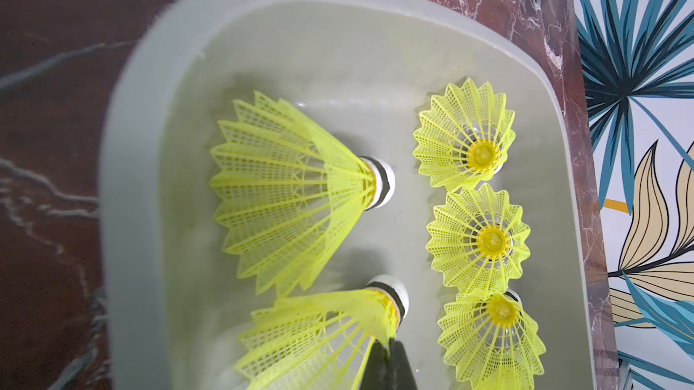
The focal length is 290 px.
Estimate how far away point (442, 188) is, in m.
0.201
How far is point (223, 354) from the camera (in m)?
0.112
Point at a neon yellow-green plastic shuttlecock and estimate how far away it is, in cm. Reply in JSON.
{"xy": [464, 136], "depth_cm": 19.3}
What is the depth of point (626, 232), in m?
0.509
